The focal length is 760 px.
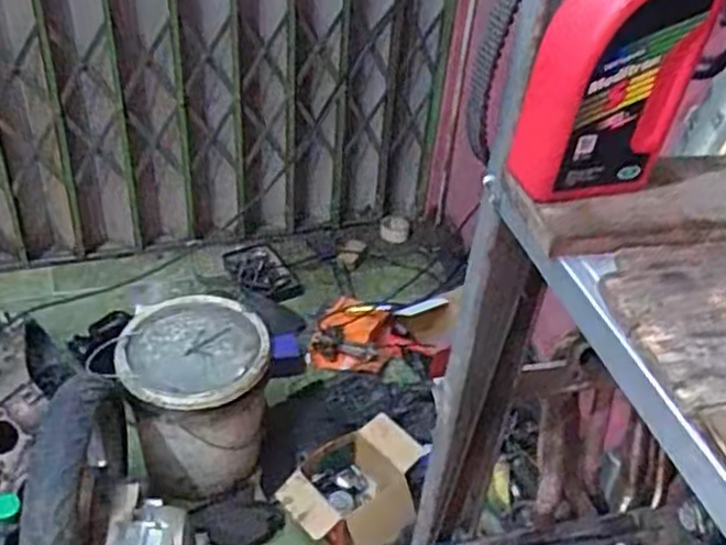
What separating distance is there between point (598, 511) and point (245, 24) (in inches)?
52.43

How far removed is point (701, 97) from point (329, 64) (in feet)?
3.751

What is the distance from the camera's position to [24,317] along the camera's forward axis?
1.836 meters

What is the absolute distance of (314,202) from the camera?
227.6 cm

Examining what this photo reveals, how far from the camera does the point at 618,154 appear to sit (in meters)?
0.585

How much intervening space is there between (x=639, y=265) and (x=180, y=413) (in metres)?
1.035

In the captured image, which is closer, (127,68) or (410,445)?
(410,445)

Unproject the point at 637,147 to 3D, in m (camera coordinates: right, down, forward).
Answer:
(0.207, -0.094, 0.573)

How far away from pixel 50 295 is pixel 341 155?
2.854 ft

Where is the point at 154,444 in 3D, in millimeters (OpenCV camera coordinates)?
(-402, 332, 1463)

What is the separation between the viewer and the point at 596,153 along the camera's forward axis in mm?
574

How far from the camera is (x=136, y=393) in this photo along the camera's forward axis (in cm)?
137.5

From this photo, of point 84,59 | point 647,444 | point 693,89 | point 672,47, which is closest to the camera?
point 672,47

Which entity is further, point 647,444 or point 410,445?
point 410,445

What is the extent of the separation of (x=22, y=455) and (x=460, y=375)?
3.270 feet

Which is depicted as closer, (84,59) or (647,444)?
(647,444)

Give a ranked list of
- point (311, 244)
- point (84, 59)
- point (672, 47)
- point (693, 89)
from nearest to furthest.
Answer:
point (672, 47), point (693, 89), point (84, 59), point (311, 244)

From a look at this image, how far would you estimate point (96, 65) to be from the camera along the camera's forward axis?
179.3cm

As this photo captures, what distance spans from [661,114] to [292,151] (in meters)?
1.518

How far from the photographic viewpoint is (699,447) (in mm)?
475

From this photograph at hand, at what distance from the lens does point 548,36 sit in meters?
0.537

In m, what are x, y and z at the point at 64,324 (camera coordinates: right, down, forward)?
(-0.740, 0.129, 1.881)

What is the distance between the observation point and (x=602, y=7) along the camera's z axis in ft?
1.630
